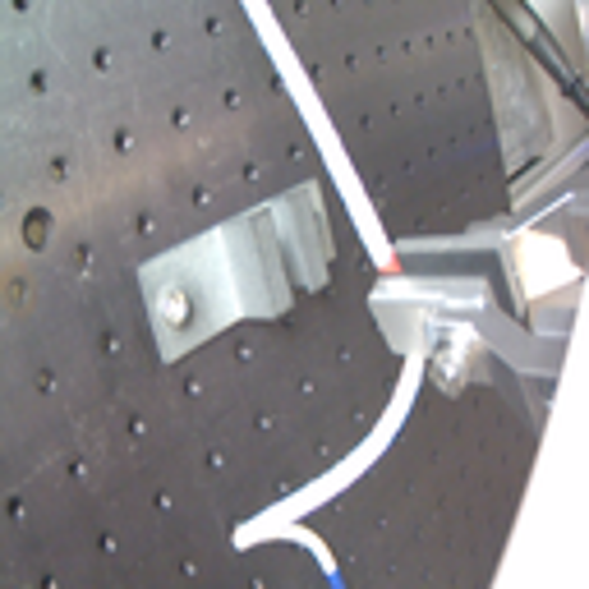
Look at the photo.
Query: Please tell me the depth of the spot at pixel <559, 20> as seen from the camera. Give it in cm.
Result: 64 cm.
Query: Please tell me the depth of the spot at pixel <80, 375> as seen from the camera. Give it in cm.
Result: 16 cm.
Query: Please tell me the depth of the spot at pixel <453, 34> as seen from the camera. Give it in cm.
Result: 29 cm.
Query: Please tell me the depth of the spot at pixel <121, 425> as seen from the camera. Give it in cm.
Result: 17 cm.
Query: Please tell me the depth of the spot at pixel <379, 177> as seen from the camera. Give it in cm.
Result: 25 cm.
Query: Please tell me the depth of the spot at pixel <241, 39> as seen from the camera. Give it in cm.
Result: 20 cm.
